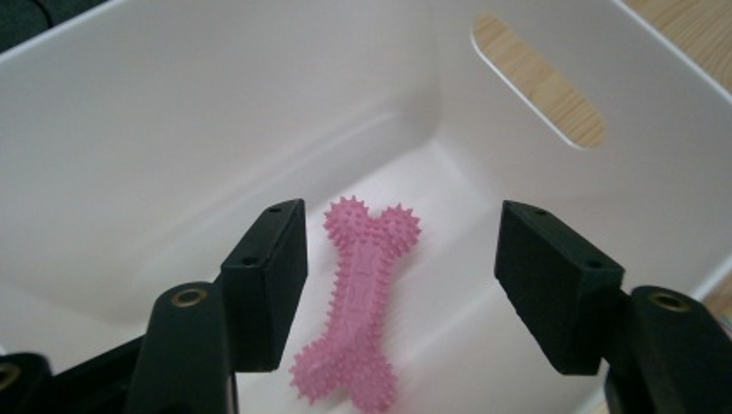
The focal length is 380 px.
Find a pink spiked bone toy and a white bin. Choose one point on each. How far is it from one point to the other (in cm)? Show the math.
Pink spiked bone toy: at (342, 361), depth ≈ 19.7 cm
White bin: at (194, 111), depth ≈ 18.7 cm
Difference in the image plane ≈ 14.9 cm
Depth difference = 19.7 − 18.7 = 1.0 cm
Straight-line distance = √(difference in the image plane² + depth difference²) = √(14.9² + 1.0²) = 14.9 cm
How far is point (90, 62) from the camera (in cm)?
14.0
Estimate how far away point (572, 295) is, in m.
0.07
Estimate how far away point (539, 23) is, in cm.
15.2
